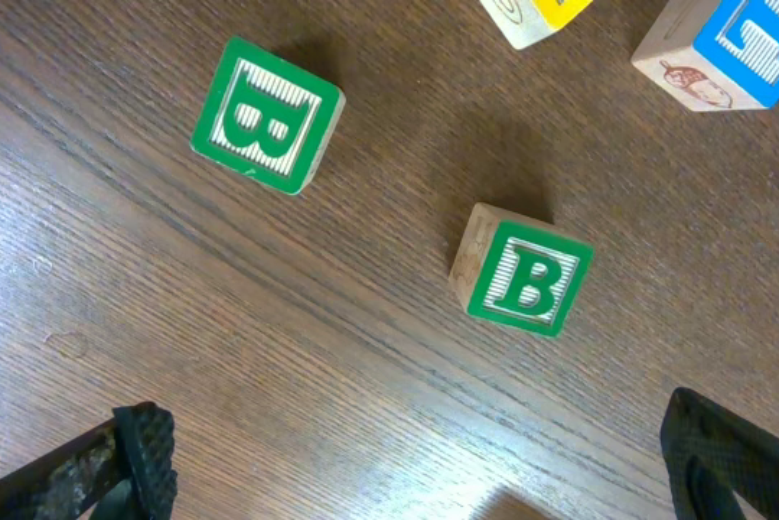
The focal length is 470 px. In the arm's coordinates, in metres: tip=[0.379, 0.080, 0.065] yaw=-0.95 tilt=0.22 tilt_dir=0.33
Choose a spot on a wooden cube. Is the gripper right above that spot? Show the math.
Wooden cube: at (528, 20)
Where the gripper would land: (387, 305)
Gap right in the image: about 0.038 m
Gap up in the image: about 0.089 m
Image right, in the arm's axes = (cos(yaw), sin(yaw)) = (cos(-0.95), sin(-0.95)) = (0.582, -0.813)
Image up, in the arm's axes = (-sin(yaw), cos(yaw)) = (0.813, 0.582)
Move = gap right * image right + gap up * image up = 0.038 * (0.582, -0.813) + 0.089 * (0.813, 0.582) = (0.094, 0.021) m
Goal = tip + move = (0.379, 0.080) + (0.094, 0.021) = (0.473, 0.101) m
Length of the move = sqrt(0.094^2 + 0.021^2) = 0.096 m
Lined up (within 0.02 m)? 0.096 >= 0.02, so no
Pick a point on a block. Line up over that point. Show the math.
Block: at (273, 107)
Where the gripper would land: (387, 305)
Gap right in the image: about -0.031 m
Gap up in the image: about 0.064 m
Image right, in the arm's axes = (cos(yaw), sin(yaw)) = (cos(-0.95), sin(-0.95)) = (0.582, -0.813)
Image up, in the arm's axes = (-sin(yaw), cos(yaw)) = (0.813, 0.582)
Move = gap right * image right + gap up * image up = -0.031 * (0.582, -0.813) + 0.064 * (0.813, 0.582) = (0.034, 0.062) m
Goal = tip + move = (0.379, 0.080) + (0.034, 0.062) = (0.413, 0.142) m
Length of the move = sqrt(0.034^2 + 0.062^2) = 0.071 m
Lined up before the move (within 0.02 m)? 0.071 >= 0.02, so no
